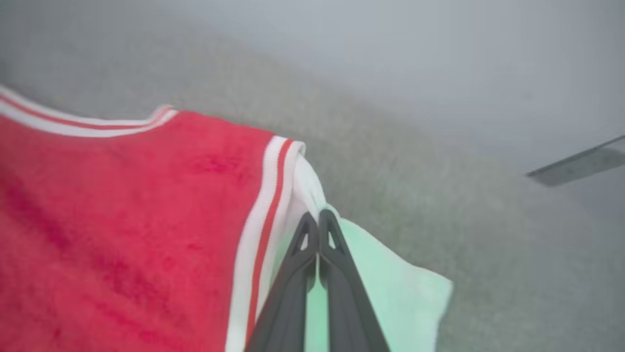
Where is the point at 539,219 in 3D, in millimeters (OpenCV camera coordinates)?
(163, 32, 167)

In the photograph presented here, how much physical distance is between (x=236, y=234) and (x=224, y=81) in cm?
11.4

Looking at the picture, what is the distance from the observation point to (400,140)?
0.173 meters

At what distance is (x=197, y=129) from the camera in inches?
5.89

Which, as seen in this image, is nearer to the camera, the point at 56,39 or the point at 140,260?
the point at 140,260

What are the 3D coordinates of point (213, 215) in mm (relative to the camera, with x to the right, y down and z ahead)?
(-54, 23, 132)

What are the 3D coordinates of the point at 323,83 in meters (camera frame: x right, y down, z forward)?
(0.009, -0.069, 0.182)

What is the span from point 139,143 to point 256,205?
0.086 metres

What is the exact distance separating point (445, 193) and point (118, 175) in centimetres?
20.7

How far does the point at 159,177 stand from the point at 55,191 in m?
0.057

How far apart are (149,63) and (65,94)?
6.3 cm

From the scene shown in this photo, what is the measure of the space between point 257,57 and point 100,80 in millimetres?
115

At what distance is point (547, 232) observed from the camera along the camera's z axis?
16.4 centimetres

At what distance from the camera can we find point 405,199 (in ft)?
0.531

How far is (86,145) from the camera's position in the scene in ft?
0.472

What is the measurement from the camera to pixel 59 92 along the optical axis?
0.165m

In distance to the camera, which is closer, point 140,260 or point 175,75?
point 140,260

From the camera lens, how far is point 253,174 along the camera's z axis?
0.446 ft

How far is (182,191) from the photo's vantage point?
0.450 feet

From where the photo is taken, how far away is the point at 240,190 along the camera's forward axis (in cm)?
13.5
